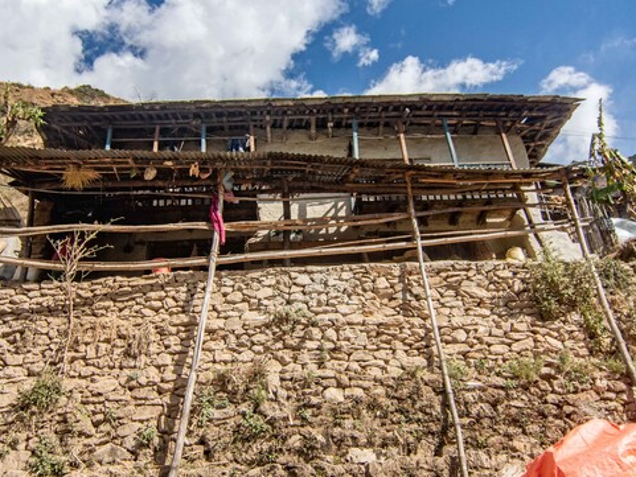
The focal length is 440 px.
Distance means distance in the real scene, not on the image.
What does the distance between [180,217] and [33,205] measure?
2912mm

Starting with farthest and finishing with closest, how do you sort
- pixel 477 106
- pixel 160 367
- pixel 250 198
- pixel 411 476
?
pixel 477 106 > pixel 250 198 > pixel 160 367 > pixel 411 476

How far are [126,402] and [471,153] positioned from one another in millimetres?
10338

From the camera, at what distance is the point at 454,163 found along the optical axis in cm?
1137

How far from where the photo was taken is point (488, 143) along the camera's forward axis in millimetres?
12341

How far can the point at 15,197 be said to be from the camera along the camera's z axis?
2173 centimetres

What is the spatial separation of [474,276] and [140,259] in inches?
280

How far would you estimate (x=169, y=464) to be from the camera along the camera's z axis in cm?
539

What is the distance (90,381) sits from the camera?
6.11 m

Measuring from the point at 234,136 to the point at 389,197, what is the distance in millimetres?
4556

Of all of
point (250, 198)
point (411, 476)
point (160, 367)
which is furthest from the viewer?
point (250, 198)

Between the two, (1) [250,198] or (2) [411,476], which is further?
(1) [250,198]

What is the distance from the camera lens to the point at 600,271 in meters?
7.46

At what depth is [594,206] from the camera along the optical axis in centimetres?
1452

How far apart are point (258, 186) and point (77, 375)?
4.66m

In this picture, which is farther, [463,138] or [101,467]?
[463,138]

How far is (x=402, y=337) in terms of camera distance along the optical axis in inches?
264

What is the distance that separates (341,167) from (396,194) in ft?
5.84

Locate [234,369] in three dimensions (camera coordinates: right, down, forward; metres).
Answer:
(-1.20, 1.87, 6.22)

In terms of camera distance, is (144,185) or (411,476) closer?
(411,476)

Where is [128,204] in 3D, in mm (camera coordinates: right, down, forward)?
(-4061, -738, 9224)

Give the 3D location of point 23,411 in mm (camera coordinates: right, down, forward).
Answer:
(-3964, 2324, 5718)

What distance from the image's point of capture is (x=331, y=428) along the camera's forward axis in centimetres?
568
